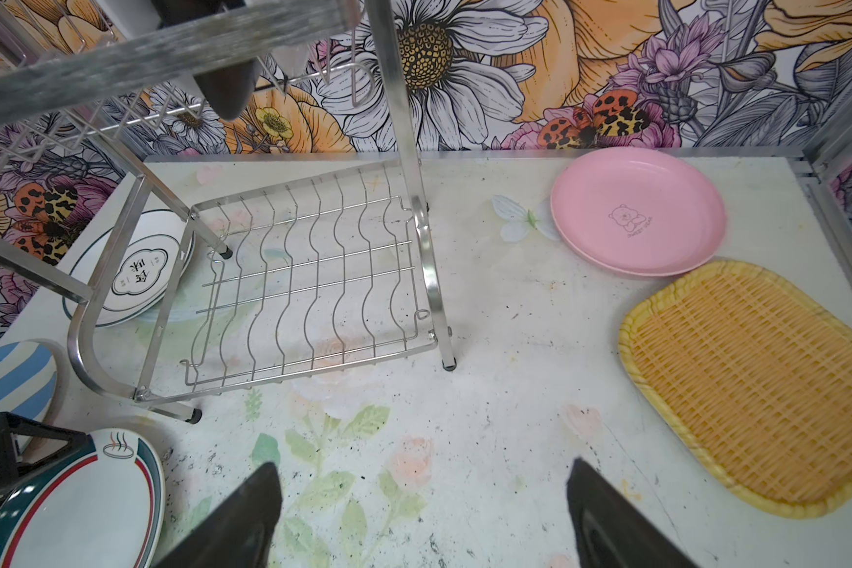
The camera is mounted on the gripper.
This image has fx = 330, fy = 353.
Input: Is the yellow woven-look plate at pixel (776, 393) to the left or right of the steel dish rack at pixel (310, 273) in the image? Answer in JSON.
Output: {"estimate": "right"}
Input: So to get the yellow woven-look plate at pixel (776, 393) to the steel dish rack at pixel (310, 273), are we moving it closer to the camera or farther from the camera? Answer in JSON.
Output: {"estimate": "farther"}
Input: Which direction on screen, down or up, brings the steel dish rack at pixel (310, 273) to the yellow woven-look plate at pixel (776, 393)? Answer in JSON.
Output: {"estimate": "down"}
